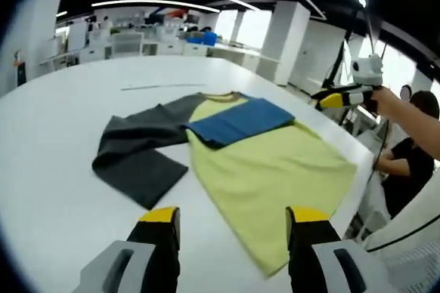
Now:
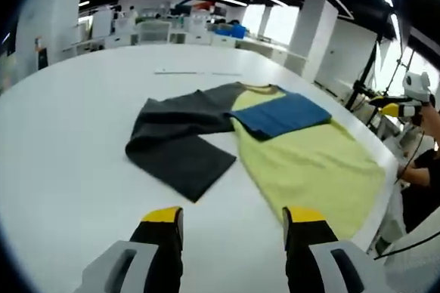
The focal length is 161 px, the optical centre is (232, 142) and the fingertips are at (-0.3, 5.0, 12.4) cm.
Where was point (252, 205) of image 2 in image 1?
[203, 212]
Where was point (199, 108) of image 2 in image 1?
[158, 122]
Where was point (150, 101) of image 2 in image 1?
[114, 118]
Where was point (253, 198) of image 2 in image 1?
[205, 206]
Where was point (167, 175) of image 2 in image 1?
[127, 187]
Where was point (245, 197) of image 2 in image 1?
[196, 205]
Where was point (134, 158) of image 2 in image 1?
[99, 174]
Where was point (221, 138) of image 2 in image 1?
[176, 150]
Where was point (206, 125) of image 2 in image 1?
[164, 138]
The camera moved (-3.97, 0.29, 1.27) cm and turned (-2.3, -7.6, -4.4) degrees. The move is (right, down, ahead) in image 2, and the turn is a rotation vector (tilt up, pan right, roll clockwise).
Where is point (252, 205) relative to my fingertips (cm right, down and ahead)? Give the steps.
Same point in image 1: (203, 212)
Lens distortion: too large to triangulate
Depth ≈ 17.1 cm
Right of the camera ≈ 2.3 cm
Down from the camera ≈ 7.2 cm
Offset = (right, down, depth) - fingertips = (2.3, 7.2, 17.1) - (-0.3, 5.0, 12.4) = (2.6, 2.2, 4.7) cm
Between the fingers? no
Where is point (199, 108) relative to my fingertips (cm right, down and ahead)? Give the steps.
Same point in image 1: (158, 122)
Lens distortion: too large to triangulate
Depth ≈ 28.3 cm
Right of the camera ≈ -6.0 cm
Down from the camera ≈ -6.1 cm
Offset = (right, down, depth) - fingertips = (-6.0, -6.1, 28.3) - (-0.3, 5.0, 12.4) = (-5.7, -11.1, 15.9) cm
Between the fingers? no
